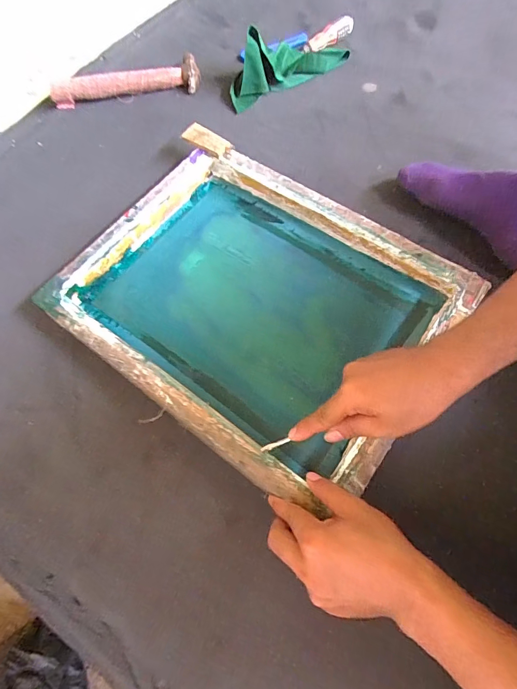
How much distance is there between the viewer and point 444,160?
0.609 m

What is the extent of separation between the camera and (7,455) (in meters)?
0.430

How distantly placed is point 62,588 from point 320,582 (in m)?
0.253

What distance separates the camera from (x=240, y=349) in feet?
1.620

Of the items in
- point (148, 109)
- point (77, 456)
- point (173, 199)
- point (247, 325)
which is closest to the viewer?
point (77, 456)

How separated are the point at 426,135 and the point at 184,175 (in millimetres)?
393

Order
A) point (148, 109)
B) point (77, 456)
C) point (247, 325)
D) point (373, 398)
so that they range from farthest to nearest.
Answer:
point (148, 109) > point (247, 325) > point (77, 456) > point (373, 398)

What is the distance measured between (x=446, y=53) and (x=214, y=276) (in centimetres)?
60.1

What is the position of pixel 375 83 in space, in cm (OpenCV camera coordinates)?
(20.0, -44.7, 65.1)

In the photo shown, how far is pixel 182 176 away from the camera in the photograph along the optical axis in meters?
0.567

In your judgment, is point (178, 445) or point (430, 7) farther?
point (430, 7)

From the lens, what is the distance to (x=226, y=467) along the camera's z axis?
432 millimetres

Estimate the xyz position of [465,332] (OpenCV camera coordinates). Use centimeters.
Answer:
(17.9, -1.1, 33.0)

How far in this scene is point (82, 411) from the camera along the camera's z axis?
46.2 cm

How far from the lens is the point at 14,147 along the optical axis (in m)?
0.642

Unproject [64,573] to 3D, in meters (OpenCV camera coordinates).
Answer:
(-0.193, 0.228, 0.378)

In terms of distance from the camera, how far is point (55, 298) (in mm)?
487

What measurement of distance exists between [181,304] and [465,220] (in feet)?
1.310

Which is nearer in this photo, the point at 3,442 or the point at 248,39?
the point at 3,442

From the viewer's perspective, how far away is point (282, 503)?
38.4 centimetres

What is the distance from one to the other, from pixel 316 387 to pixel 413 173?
33.2 centimetres

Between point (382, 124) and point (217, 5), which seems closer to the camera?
point (382, 124)

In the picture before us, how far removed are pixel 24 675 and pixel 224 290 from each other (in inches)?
17.67
